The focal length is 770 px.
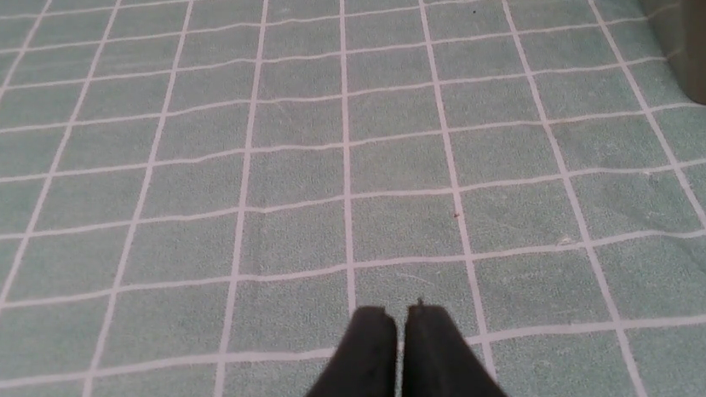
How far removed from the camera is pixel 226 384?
274 mm

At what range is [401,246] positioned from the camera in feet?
1.02

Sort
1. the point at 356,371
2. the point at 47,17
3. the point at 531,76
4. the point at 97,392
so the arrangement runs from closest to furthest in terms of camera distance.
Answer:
the point at 356,371 → the point at 97,392 → the point at 531,76 → the point at 47,17

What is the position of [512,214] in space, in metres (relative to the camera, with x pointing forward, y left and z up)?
(0.317, -0.066, -0.007)

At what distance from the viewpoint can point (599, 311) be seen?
0.28 m

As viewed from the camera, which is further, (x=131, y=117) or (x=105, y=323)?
(x=131, y=117)

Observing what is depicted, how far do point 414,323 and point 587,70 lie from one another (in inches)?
12.08

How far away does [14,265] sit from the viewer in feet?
1.07

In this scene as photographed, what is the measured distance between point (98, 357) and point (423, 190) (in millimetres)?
145

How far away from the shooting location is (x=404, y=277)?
299mm

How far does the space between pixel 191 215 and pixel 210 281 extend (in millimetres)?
41

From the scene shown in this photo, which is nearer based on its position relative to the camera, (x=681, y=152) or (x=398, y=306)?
(x=398, y=306)

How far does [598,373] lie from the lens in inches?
10.24

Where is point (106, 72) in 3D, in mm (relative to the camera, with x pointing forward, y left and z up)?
(428, 135, 69)

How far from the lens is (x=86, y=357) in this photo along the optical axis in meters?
0.29

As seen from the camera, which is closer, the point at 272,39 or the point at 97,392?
the point at 97,392

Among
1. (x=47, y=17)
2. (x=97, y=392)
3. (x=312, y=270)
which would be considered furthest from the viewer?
(x=47, y=17)

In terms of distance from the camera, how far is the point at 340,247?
31.4cm

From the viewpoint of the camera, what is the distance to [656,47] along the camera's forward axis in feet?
1.28

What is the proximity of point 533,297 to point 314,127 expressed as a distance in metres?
0.14

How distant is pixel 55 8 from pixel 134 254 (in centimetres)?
23.6

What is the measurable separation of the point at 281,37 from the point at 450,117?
123 mm

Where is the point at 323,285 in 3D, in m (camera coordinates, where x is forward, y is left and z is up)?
(0.301, 0.012, -0.034)
